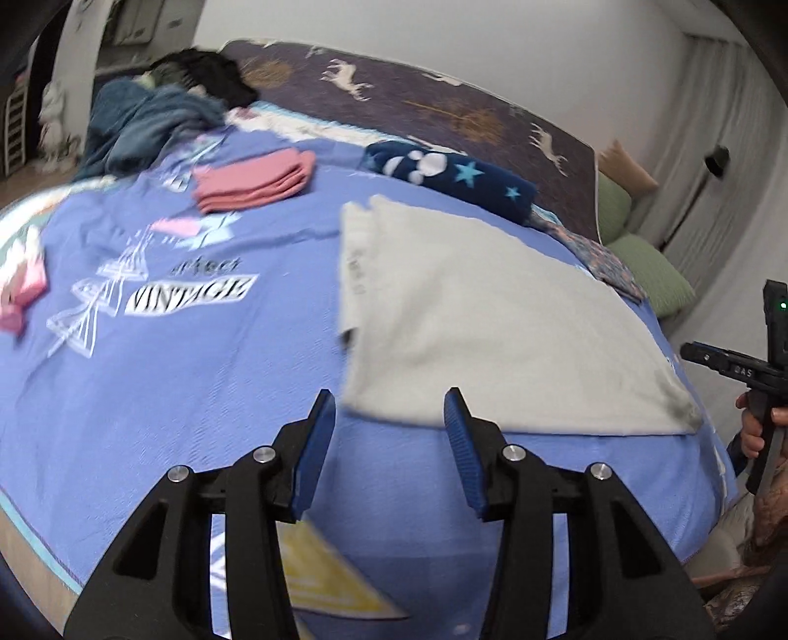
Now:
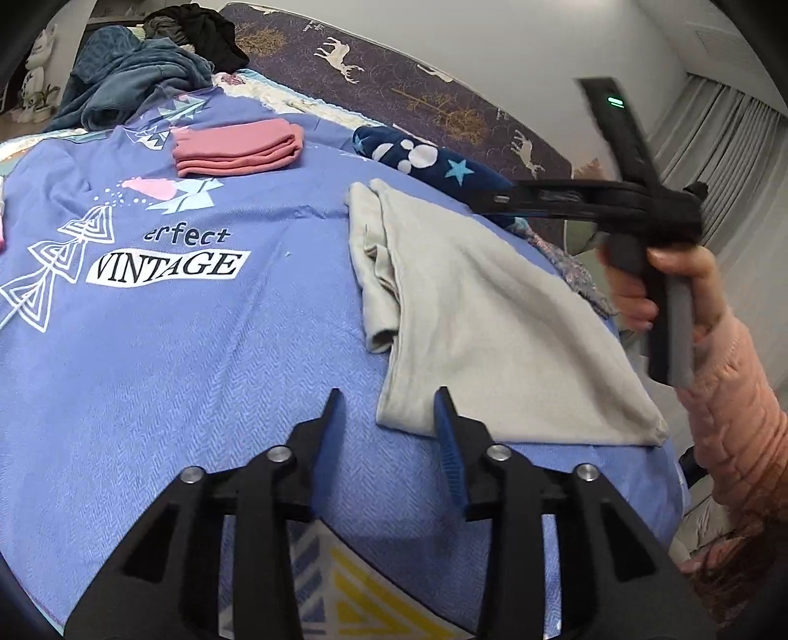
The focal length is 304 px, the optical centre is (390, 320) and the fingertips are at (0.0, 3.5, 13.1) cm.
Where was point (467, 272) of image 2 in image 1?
[455, 271]
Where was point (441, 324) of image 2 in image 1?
[409, 321]
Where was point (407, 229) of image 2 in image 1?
[394, 239]
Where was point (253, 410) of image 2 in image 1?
[249, 414]
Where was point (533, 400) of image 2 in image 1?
[528, 389]
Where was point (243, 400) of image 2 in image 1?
[240, 406]
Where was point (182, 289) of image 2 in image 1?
[201, 312]
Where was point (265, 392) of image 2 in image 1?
[260, 397]
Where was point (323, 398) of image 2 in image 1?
[312, 399]
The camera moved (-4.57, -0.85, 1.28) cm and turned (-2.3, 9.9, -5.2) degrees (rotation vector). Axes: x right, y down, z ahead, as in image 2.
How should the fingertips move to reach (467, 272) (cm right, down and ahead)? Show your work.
Match in image 1: (455, 271)
Lens distortion: small
Without the rotation = (455, 271) rotated by (2.3, -9.9, 5.2) degrees = (406, 263)
Parallax in x = 406 − 467 = -61 px
Pixels from centre = 406 − 390 = 16 px
Depth = (focal length × move right − pixels from centre × move ahead) / parallax = (304 × (-4.57) − 16 × 1.28) / (-61) = (-1389.28 − 20.48) / (-61) = -1409.76 / (-61) = 23.1 cm
Right of the camera ≈ 6.0 cm
Down from the camera ≈ -3.7 cm
Offset = (right, down, depth) − fingertips = (6.0, -3.7, 23.1) − (0.0, 3.5, 13.1) = (6.0, -7.2, 10.0) cm
Between the fingers? no
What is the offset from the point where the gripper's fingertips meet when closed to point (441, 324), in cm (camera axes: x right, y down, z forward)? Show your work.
Match in image 1: (409, 321)
Lens distortion: small
Without the rotation = (409, 321) rotated by (2.3, -9.9, 5.2) degrees = (357, 308)
Parallax in x = 357 − 441 = -84 px
Pixels from centre = 357 − 390 = -33 px
Depth = (focal length × move right − pixels from centre × move ahead) / parallax = (304 × (-4.57) − (-33) × 1.28) / (-84) = (-1389.28 − (-42.24)) / (-84) = -1347.04 / (-84) = 16.0 cm
Right of the camera = (x − centre x) × depth / focal length = (441 − 390) × 16.0 / 304 = 2.7 cm
Down from the camera = (y − centre y) × depth / focal length = (324 − 320) × 16.0 / 304 = 0.2 cm
Offset = (right, down, depth) − fingertips = (2.7, 0.2, 16.0) − (0.0, 3.5, 13.1) = (2.7, -3.3, 2.9) cm
Between the fingers? no
